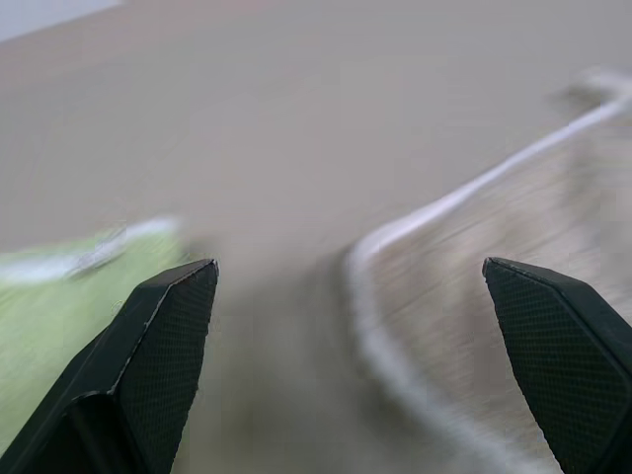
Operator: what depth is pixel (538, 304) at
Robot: 8.0 centimeters.
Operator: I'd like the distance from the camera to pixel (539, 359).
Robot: 8.0 centimeters.
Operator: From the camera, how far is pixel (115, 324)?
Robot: 6.7 centimeters.
